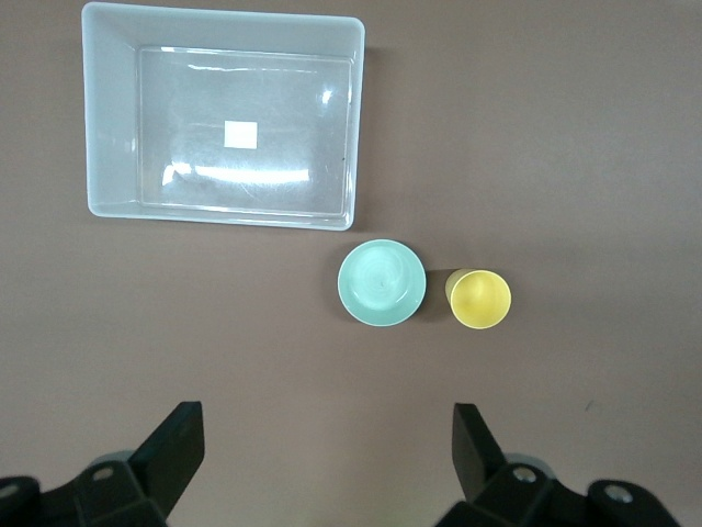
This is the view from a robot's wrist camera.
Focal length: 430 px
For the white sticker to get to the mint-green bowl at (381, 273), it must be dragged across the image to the right.
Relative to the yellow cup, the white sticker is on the left in the image.
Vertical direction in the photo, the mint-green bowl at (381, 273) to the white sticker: up.
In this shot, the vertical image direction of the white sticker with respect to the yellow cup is up.
